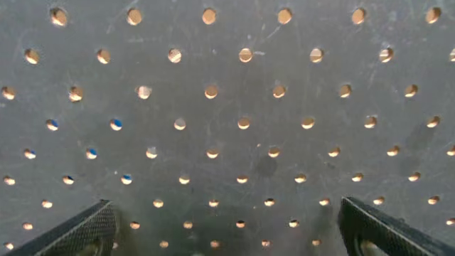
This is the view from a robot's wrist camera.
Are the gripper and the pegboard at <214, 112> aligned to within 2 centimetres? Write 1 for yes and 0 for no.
0
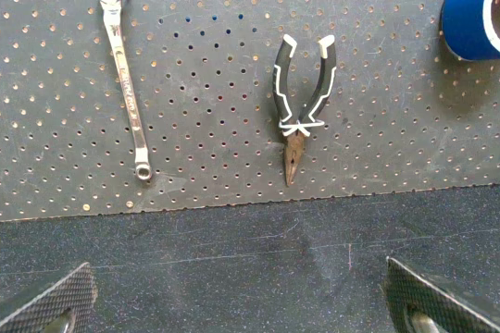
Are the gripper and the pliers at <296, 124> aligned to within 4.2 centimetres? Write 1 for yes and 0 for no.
0
